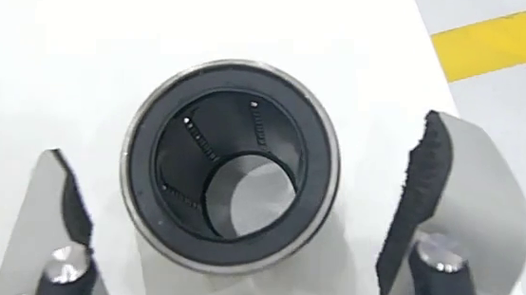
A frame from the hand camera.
### Before I do anything, I need to know how wide the dark bearing at pixel (x=187, y=155) is.
about 50 millimetres

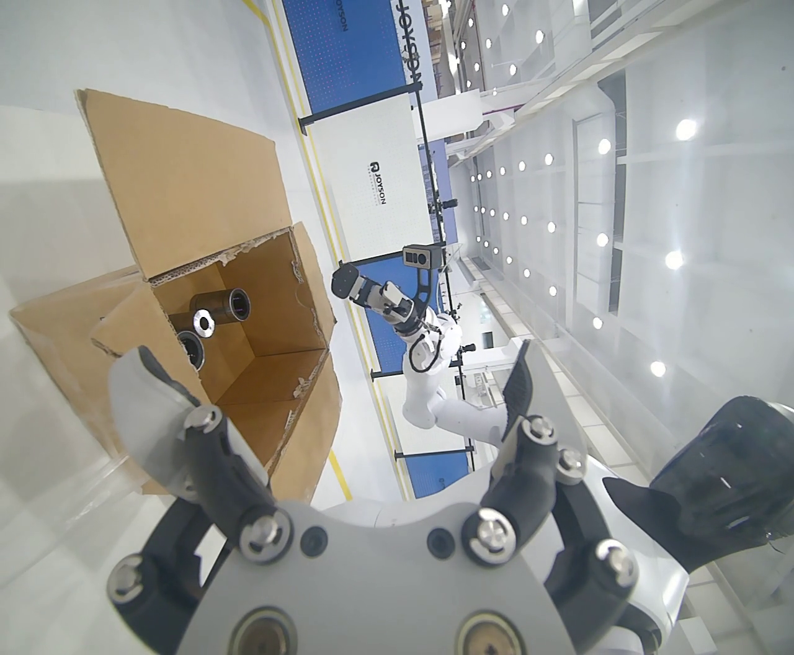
### Before I do anything, I need to know how wide the cylinder at pixel (x=230, y=306) is.
about 49 millimetres

